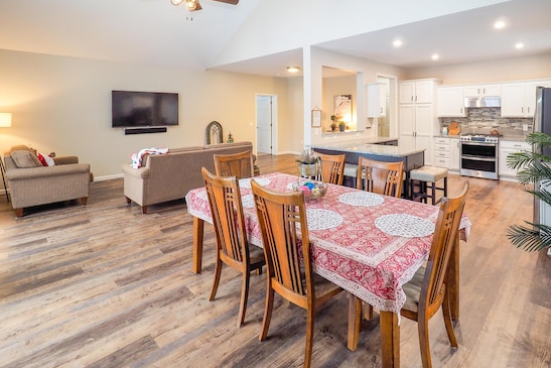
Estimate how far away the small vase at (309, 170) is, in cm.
247.3
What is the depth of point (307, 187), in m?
2.334
